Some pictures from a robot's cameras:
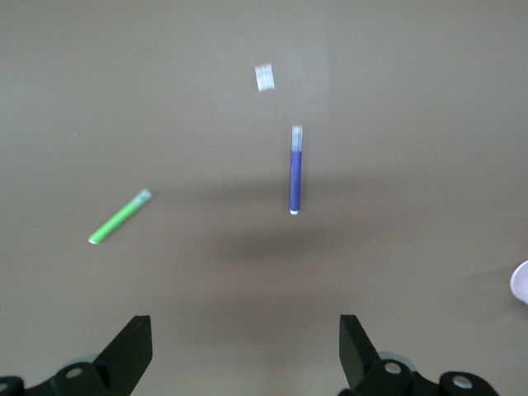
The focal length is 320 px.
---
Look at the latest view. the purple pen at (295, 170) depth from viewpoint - 482 mm
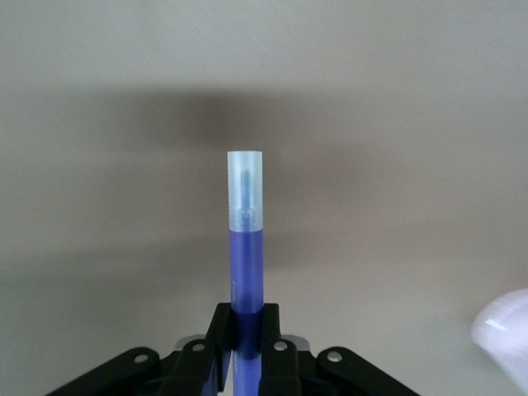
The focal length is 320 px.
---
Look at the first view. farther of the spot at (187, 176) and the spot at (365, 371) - the spot at (187, 176)
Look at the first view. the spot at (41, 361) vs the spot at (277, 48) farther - the spot at (41, 361)
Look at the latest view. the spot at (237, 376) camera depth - 154 mm
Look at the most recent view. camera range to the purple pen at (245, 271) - 145 mm
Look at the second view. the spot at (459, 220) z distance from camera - 250 mm
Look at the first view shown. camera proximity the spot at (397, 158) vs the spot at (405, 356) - the spot at (397, 158)
